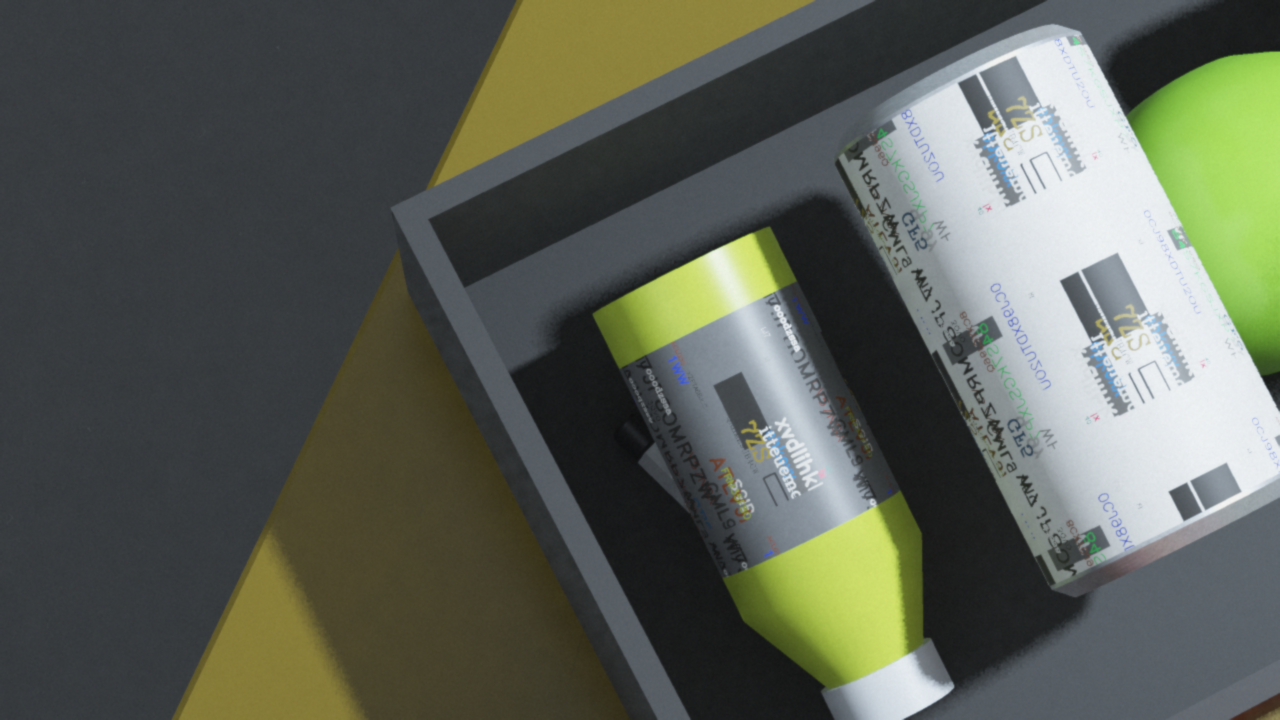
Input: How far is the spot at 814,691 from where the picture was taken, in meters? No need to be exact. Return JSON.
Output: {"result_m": 0.85}
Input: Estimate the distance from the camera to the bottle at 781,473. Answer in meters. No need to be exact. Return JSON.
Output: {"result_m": 0.80}
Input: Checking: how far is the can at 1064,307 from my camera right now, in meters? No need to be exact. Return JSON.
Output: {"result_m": 0.76}
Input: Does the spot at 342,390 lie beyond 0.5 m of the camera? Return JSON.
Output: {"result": true}
